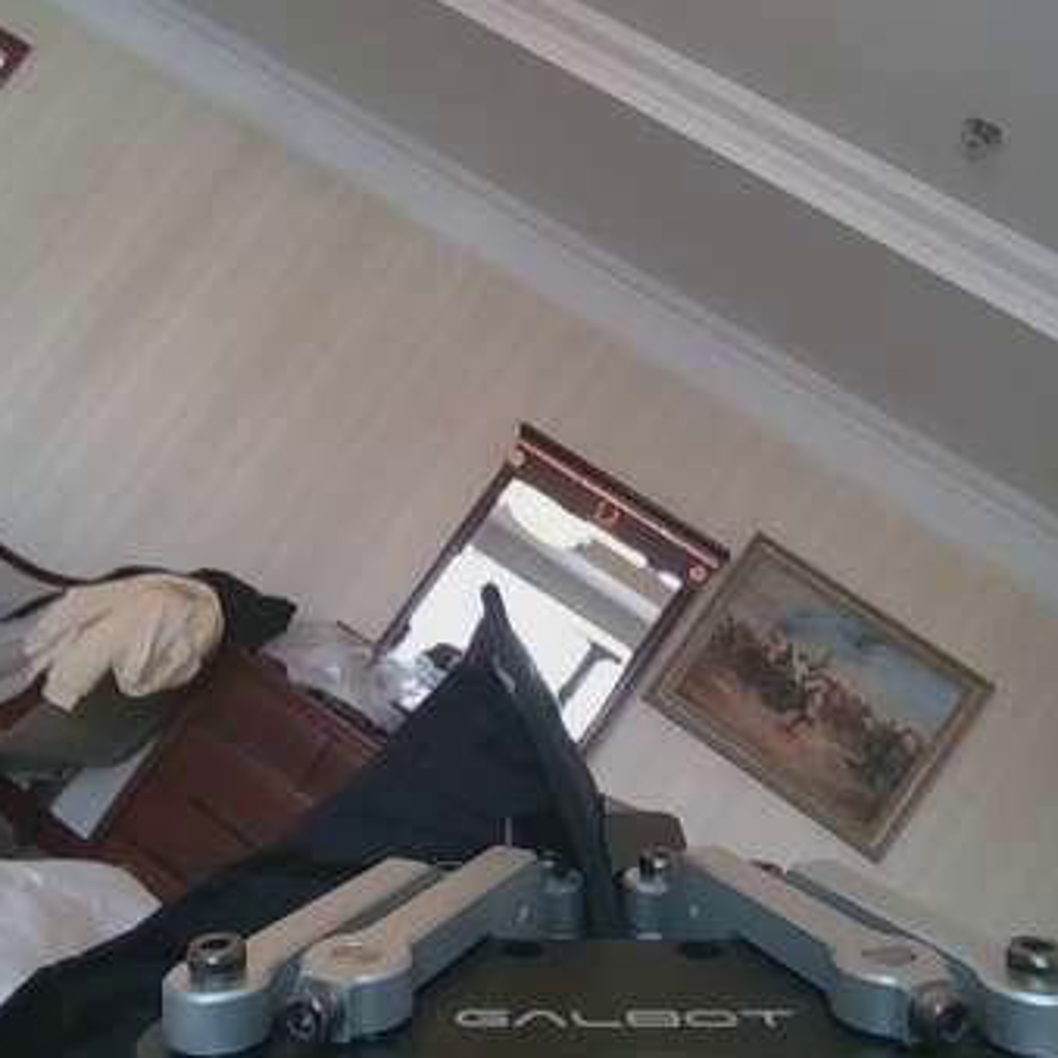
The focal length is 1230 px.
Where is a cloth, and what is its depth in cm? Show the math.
Pixel: (145, 628)
Opposite edges: (30, 657), (223, 618)
Apparent size = √((223 − 30)² + (657 − 618)²) = 197 px
Physical size ≈ 48.7 cm
Depth = focal length × physical size / apparent size = 1230 × 48.7 / 197 = 304.1 cm
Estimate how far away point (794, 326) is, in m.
3.550
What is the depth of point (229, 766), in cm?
325.9
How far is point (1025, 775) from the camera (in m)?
3.472
